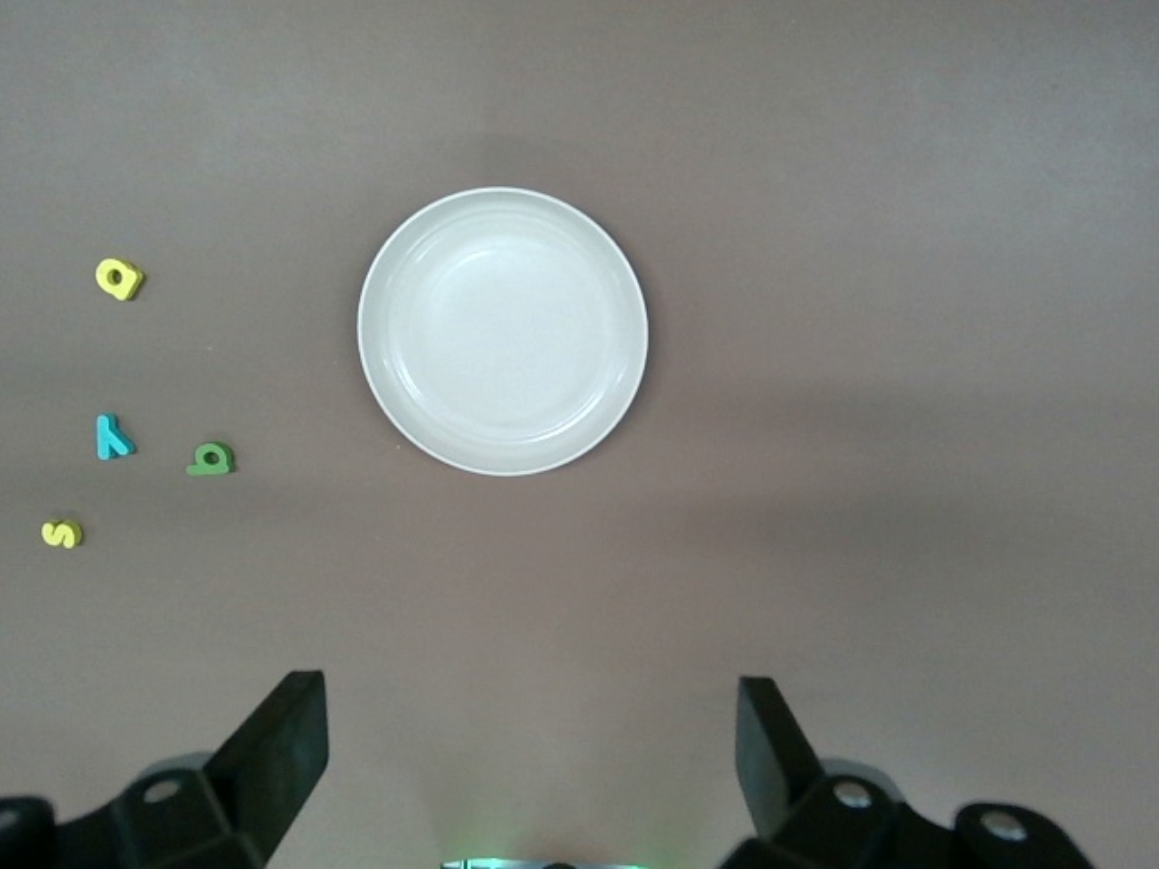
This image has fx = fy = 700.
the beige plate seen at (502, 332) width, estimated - 0.201 metres
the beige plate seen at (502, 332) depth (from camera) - 0.500 metres
